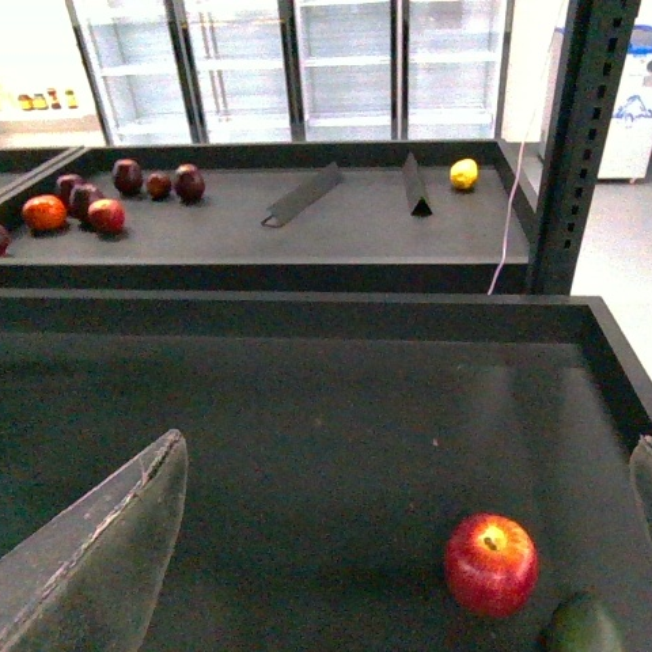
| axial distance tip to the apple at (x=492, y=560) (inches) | 8.5 |
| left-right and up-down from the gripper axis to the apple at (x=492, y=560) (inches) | 3.8 to the right and 12.4 down |
